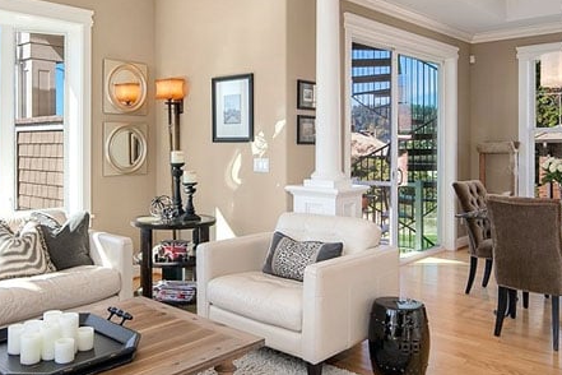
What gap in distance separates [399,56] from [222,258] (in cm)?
378

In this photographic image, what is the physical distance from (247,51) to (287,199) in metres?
1.24

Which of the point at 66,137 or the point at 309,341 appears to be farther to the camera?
the point at 66,137

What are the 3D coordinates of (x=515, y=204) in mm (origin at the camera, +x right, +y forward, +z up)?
(1444, 3944, -120)

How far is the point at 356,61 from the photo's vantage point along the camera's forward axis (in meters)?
6.11

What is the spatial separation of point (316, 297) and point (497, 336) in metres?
1.66

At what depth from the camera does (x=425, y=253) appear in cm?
716

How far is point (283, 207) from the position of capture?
4916 mm

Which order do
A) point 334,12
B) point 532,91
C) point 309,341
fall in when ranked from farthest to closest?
point 532,91
point 334,12
point 309,341

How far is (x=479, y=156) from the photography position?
313 inches

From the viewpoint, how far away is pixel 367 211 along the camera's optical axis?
6.44 metres

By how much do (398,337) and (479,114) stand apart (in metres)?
5.43

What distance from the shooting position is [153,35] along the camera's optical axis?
18.7 feet

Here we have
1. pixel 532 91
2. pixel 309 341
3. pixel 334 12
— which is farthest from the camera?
pixel 532 91

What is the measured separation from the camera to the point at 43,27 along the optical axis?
5.00 metres

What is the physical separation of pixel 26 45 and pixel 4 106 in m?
0.57

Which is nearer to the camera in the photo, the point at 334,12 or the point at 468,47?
the point at 334,12

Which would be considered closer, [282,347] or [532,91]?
[282,347]

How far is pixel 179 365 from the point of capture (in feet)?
7.15

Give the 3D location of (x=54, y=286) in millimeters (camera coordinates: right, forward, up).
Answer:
(-1352, 3483, -586)

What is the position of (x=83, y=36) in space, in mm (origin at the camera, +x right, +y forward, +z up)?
(-1651, 5096, 1249)

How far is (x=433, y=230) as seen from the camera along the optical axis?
296 inches

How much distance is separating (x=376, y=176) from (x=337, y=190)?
6.84ft
